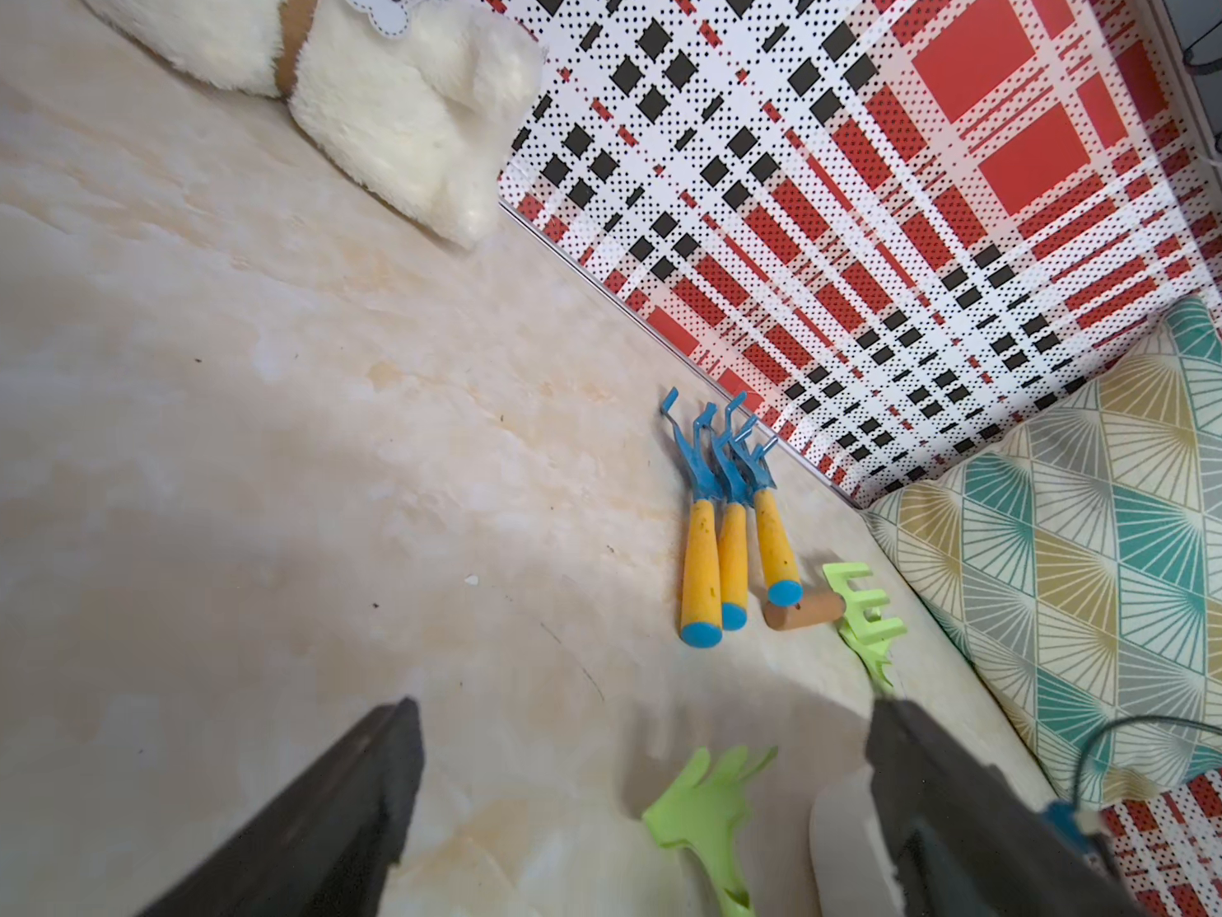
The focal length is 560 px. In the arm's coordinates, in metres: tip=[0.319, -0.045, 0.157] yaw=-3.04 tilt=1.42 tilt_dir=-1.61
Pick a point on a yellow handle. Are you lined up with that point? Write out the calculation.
Yellow handle: pixel (701, 564)
Spot straight below the gripper: (303, 909)
Offset right in the image ≈ 0.165 m
Offset up in the image ≈ 0.186 m
Image right, in the arm's axes = (cos(yaw), sin(yaw)) = (cos(-3.04), sin(-3.04)) = (-0.995, -0.101)
Image up, in the arm's axes = (-sin(yaw), cos(yaw)) = (0.101, -0.995)
Move = offset right × image right + offset up × image up = 0.165 × (-0.995, -0.101) + 0.186 × (0.101, -0.995) = (-0.145, -0.202) m
Target = tip + move = (0.319, -0.045) + (-0.145, -0.202) = (0.174, -0.247) m
Distance to move = √((-0.145)² + (-0.202)²) = 0.249 m
Lined up (within 0.02 m)? 0.249 ≥ 0.02, so no
